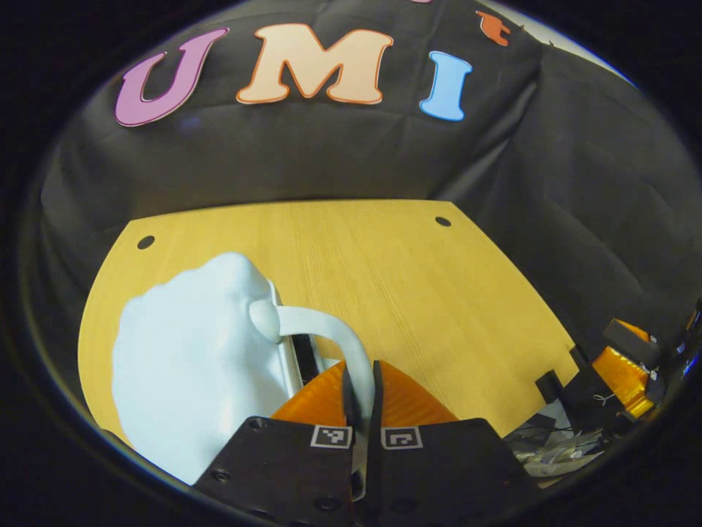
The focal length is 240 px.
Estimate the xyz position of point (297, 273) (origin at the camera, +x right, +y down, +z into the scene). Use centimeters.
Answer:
(-10.6, 2.2, 45.2)

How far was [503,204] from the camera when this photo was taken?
74.9 cm

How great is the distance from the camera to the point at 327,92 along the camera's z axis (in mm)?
400

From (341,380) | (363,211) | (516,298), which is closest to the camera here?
(341,380)

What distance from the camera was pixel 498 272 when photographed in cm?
54.3

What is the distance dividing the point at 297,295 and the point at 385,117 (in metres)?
0.532

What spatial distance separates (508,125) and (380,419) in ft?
3.206

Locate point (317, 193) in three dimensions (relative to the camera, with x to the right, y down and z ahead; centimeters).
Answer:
(-9.6, -22.5, 63.3)

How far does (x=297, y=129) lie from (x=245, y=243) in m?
0.326

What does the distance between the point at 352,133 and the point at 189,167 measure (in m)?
0.423

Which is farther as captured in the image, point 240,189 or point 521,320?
point 240,189

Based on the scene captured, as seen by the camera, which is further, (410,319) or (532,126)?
(532,126)

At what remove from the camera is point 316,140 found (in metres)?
0.502

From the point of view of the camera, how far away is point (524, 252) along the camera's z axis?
796 millimetres

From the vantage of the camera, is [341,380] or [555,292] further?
[555,292]

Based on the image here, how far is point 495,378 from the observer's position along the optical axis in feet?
1.036

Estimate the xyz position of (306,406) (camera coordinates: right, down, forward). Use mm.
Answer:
(-21, 70, 83)

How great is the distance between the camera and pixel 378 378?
0.368 ft

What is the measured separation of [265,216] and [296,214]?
3.37 inches

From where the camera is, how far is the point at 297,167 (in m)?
0.549

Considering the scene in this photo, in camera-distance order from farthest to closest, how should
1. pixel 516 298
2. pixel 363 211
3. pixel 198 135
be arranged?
pixel 363 211 → pixel 516 298 → pixel 198 135

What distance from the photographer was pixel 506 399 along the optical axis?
280 mm

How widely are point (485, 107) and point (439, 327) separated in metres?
0.760
